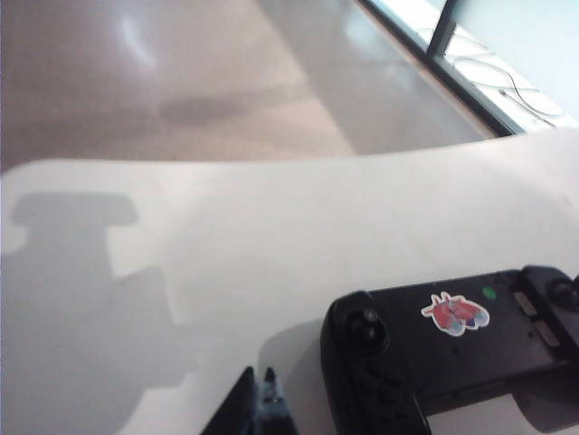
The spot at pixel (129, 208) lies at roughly 35 cm from the camera.
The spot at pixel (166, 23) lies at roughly 210 cm from the camera.
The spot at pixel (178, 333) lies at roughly 28 cm from the camera.
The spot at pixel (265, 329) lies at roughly 29 cm from the camera.
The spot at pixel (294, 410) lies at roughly 26 cm from the camera.
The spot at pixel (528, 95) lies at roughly 210 cm from the camera.
